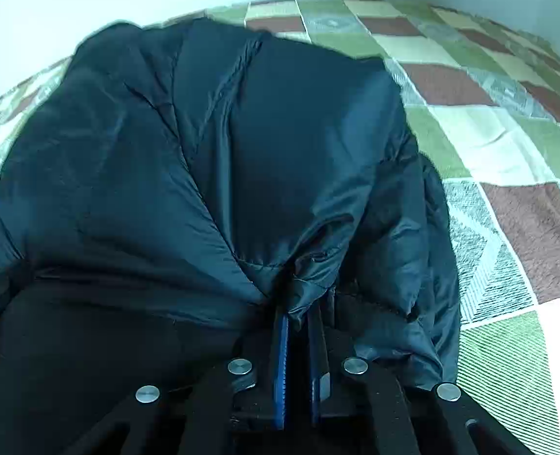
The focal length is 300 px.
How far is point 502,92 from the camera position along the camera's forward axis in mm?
277

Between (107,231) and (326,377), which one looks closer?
(326,377)

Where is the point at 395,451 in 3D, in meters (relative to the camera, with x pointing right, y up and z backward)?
(0.022, -0.044, -0.043)

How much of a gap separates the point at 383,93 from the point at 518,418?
0.596 ft

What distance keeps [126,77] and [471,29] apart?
66.0 cm

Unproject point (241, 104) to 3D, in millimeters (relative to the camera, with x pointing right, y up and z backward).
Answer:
(-17, 52, -118)

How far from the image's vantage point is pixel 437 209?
150mm

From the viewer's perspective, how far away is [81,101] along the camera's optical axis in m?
0.127

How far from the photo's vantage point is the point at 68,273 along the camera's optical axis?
119 mm

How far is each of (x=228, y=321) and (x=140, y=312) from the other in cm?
3.9

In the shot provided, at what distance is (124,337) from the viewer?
0.112 meters

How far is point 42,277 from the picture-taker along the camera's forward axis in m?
0.120

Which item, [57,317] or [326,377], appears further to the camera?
[57,317]

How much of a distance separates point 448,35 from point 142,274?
1.882 ft

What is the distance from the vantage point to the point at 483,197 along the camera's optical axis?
0.608ft

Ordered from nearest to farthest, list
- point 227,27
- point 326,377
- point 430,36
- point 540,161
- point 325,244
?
point 326,377 < point 325,244 < point 227,27 < point 540,161 < point 430,36

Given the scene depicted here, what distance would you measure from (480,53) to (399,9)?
8.72 inches

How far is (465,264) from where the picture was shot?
156mm

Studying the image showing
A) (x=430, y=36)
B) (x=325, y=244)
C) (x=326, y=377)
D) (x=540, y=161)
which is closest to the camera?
(x=326, y=377)

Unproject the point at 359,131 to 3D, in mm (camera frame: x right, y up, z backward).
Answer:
(33, 40, -118)

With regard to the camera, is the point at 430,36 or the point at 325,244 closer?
the point at 325,244

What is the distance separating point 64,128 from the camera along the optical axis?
12.4 cm
